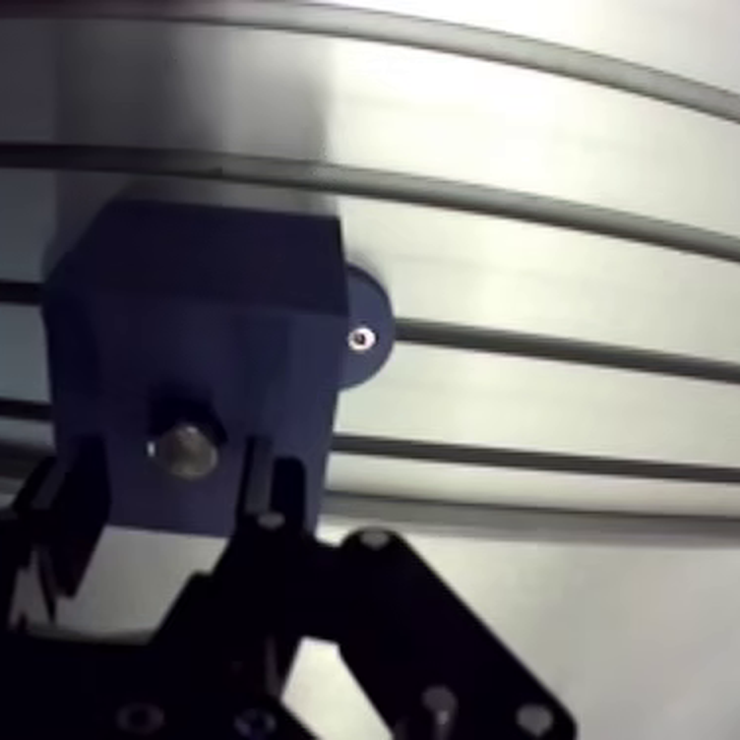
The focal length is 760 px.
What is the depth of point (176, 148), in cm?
22.2
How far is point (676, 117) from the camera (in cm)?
21.3
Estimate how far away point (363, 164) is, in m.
0.225
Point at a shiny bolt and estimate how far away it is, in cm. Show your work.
Pixel: (185, 453)
Opposite edges: (166, 433), (208, 475)
Size in pixels = sqrt((208 - 166)^2 + (475 - 433)^2) = 59 px
True size: about 1.4 cm
Distance = focal length * true size / size in pixels = 760 * 1.4 / 59 = 18.0 cm
